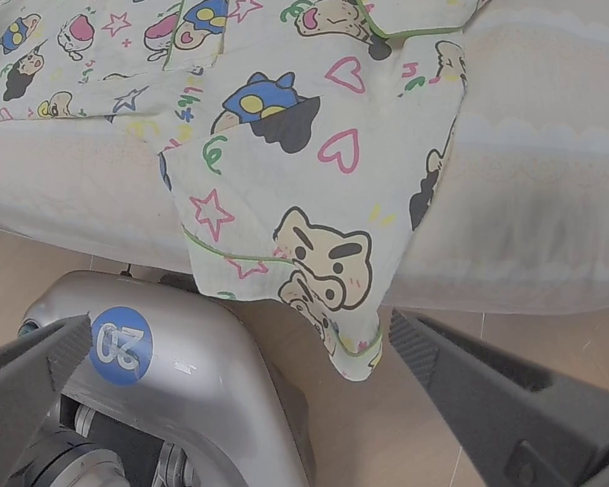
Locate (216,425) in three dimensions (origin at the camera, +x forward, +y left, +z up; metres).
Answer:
(0.341, 0.088, -0.207)

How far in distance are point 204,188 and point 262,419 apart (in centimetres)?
29.4

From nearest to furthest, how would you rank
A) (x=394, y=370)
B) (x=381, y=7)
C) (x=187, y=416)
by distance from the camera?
(x=381, y=7) < (x=187, y=416) < (x=394, y=370)

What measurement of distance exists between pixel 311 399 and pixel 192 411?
28.7 centimetres

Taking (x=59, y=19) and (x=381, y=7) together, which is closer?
(x=381, y=7)

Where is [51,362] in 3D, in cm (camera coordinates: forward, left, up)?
(6.7, 6.2, -3.5)

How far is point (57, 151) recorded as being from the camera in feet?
0.621

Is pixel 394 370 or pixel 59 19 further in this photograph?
pixel 394 370

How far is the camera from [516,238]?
16.5 centimetres

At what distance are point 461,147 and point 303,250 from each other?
98 mm

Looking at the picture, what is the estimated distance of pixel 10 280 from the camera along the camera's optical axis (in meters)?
0.678

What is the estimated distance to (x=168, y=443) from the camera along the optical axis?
38.8 centimetres

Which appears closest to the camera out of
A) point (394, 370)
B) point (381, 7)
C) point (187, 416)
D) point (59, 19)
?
point (381, 7)

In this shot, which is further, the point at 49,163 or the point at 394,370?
the point at 394,370

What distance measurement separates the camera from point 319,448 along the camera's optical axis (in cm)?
56.8

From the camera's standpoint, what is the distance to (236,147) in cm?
15.9

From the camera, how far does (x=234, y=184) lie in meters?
0.160

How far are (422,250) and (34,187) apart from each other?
0.281m

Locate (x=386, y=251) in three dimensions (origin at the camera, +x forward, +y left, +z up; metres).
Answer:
(0.145, -0.036, -0.004)

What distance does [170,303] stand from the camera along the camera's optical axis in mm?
380

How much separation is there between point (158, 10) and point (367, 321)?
0.245 m

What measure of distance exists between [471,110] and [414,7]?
2.58 inches

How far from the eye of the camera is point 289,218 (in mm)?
153
